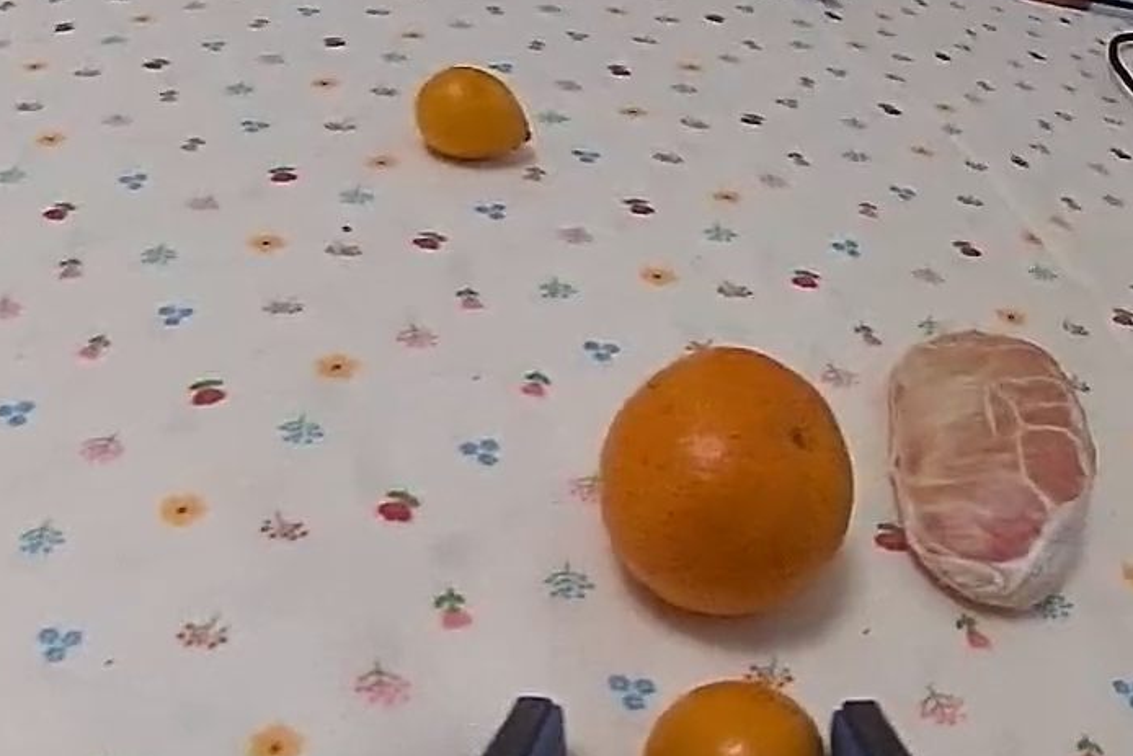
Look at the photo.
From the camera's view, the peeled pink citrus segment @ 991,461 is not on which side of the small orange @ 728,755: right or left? Left
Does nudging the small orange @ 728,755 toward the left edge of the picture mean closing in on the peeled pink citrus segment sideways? No
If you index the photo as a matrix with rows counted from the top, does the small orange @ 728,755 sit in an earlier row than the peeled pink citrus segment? No
